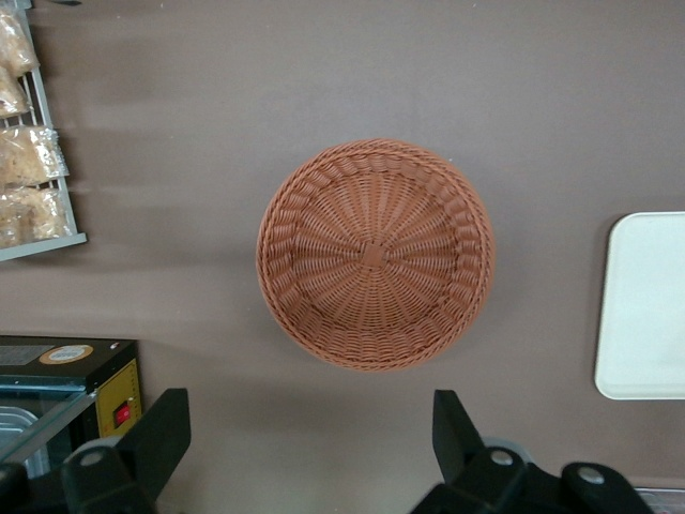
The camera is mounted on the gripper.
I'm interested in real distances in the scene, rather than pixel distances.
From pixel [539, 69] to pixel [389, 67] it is 18.5cm.
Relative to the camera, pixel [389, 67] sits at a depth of 51.6cm.
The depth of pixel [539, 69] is 50.8cm.
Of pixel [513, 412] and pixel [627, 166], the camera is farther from pixel [513, 412].
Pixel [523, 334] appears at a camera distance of 58.1cm.
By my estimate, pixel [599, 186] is 53.3cm from the camera.
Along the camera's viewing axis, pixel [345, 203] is 53.9cm out.
